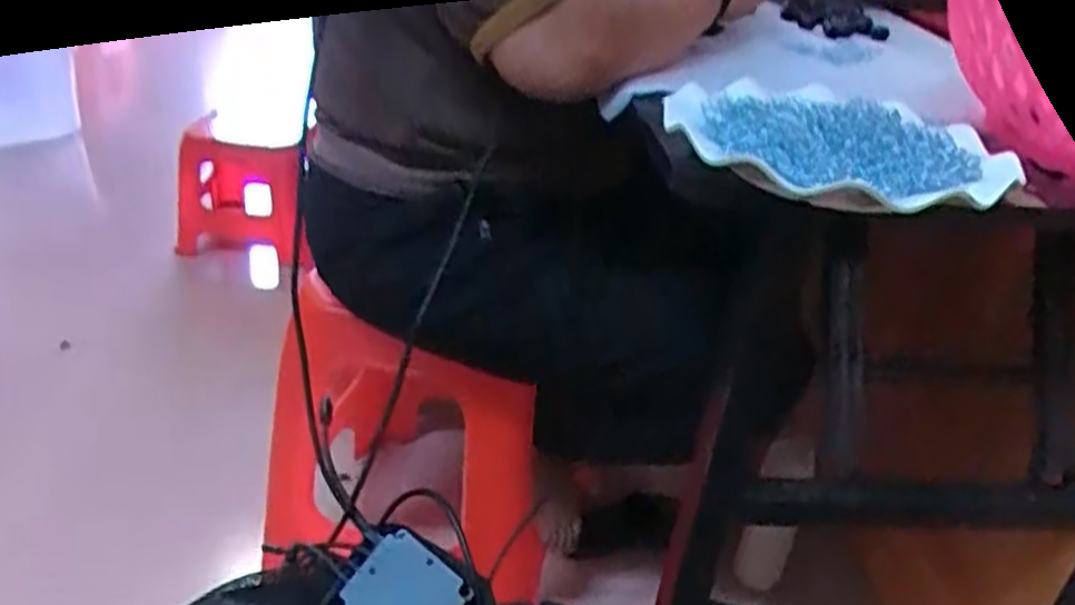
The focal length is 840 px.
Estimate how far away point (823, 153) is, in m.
0.456
